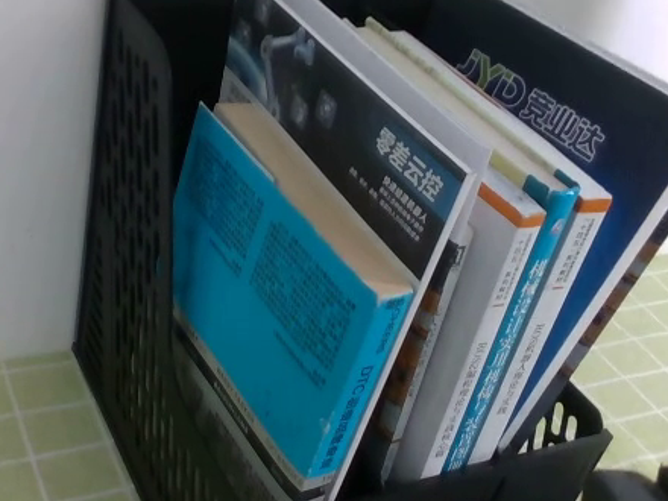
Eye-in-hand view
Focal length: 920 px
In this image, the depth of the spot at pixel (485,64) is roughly 23.6 inches.
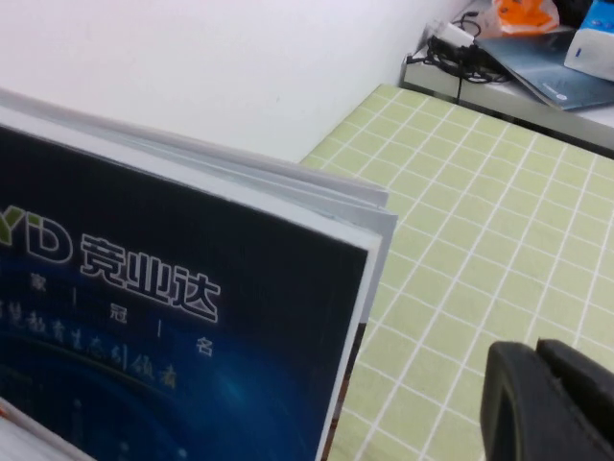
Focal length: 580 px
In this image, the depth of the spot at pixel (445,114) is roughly 35.4 inches.
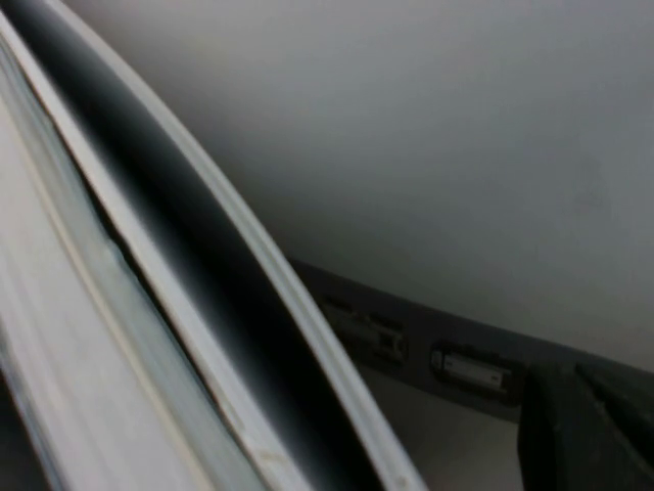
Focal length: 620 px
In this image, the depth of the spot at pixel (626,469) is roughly 3.1 inches.
